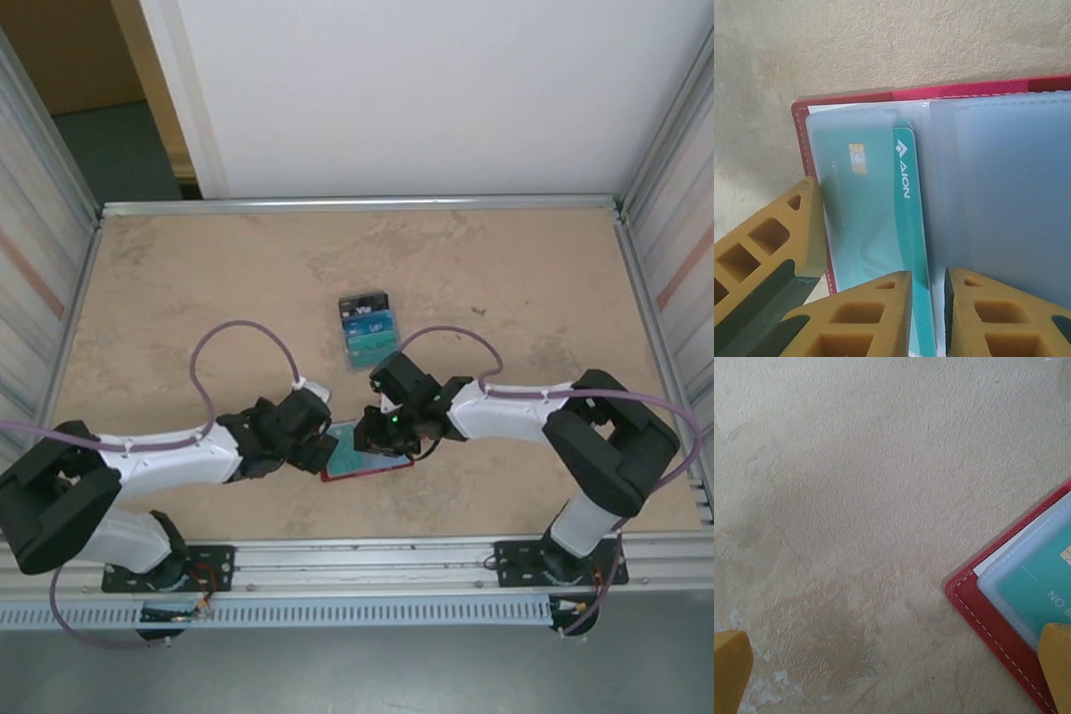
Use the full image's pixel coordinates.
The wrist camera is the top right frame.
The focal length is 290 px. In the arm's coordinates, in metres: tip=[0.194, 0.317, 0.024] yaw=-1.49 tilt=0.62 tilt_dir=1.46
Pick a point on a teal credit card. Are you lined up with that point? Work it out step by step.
Teal credit card: pixel (867, 215)
Where the gripper would land, going straight down: (940, 273)
Offset right in the picture ~ -0.031 m
Offset up in the picture ~ 0.013 m
Picture right, in the arm's axes = (cos(yaw), sin(yaw)) = (cos(-1.49), sin(-1.49)) = (0.081, -0.997)
Picture up, in the arm's axes = (-sin(yaw), cos(yaw)) = (0.997, 0.081)
Move = offset right * picture right + offset up * picture up = -0.031 * (0.081, -0.997) + 0.013 * (0.997, 0.081) = (0.010, 0.032) m
New position = tip + move = (0.194, 0.317) + (0.010, 0.032) = (0.204, 0.349) m
Distance to move = sqrt(0.010**2 + 0.032**2) = 0.034 m
Lined up (within 0.02 m)? 0.034 >= 0.02, so no
